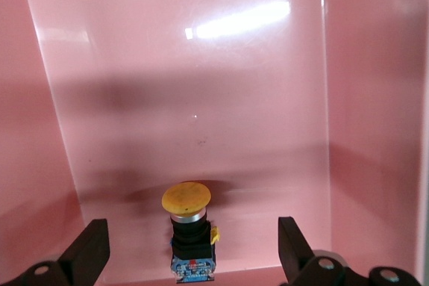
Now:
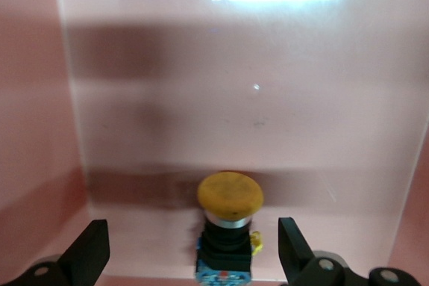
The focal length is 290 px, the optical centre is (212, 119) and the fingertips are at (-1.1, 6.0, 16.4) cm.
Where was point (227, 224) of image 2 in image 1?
[186, 220]
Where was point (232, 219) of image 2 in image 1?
[187, 214]
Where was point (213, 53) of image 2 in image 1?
[160, 96]
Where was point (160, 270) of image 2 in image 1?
[148, 274]
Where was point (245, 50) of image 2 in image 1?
[181, 91]
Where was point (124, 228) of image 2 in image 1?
[115, 240]
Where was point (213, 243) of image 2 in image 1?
[179, 237]
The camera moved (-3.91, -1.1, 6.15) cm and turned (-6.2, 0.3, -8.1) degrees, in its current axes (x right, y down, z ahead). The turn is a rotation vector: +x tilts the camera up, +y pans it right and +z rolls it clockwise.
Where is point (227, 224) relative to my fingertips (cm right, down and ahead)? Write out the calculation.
Match in image 1: (186, 220)
Lens distortion: small
Corrected for the turn = (186, 220) rotated by (6.2, -0.3, 8.1) degrees = (174, 182)
Disparity in x = 174 − 227 = -53 px
Pixels from centre = 174 − 212 = -38 px
Depth = (focal length × move right − pixels from centre × move ahead) / disparity = (290 × (-3.91) − (-38) × 6.15) / (-53) = (-1133.9 − (-233.7)) / (-53) = -900.2 / (-53) = 17.0 cm
Right of the camera = (x − centre x) × depth / focal length = (227 − 212) × 17.0 / 290 = 0.9 cm
Down from the camera = (y − centre y) × depth / focal length = (224 − 119) × 17.0 / 290 = 6.2 cm
From the fingertips = (right, down, depth) − fingertips = (0.9, 6.2, 17.0) − (-1.1, 6.0, 16.4) = (2.0, 0.2, 0.6) cm
Between the fingers? yes
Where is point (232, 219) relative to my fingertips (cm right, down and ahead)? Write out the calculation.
Match in image 1: (187, 214)
Lens distortion: small
Corrected for the turn = (187, 214) rotated by (6.2, -0.3, 8.1) degrees = (176, 176)
Disparity in x = 176 − 232 = -56 px
Pixels from centre = 176 − 212 = -36 px
Depth = (focal length × move right − pixels from centre × move ahead) / disparity = (290 × (-3.91) − (-36) × 6.15) / (-56) = (-1133.9 − (-221.4)) / (-56) = -912.5 / (-56) = 16.3 cm
Right of the camera = (x − centre x) × depth / focal length = (232 − 212) × 16.3 / 290 = 1.1 cm
Down from the camera = (y − centre y) × depth / focal length = (219 − 119) × 16.3 / 290 = 5.6 cm
From the fingertips = (right, down, depth) − fingertips = (1.1, 5.6, 16.3) − (-1.1, 6.0, 16.4) = (2.2, -0.4, -0.1) cm
Between the fingers? maybe
